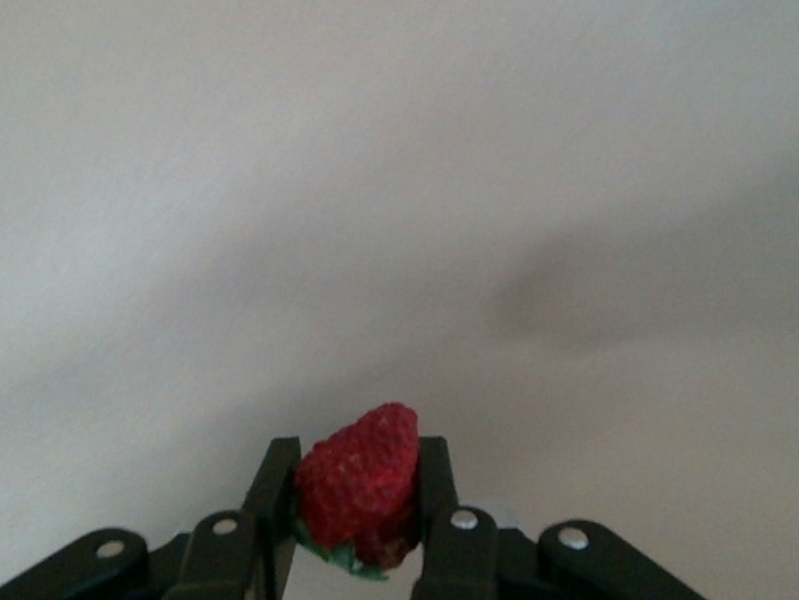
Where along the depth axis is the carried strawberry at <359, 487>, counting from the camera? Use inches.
5.3 inches
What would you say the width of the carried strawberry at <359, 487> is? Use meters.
0.027 meters
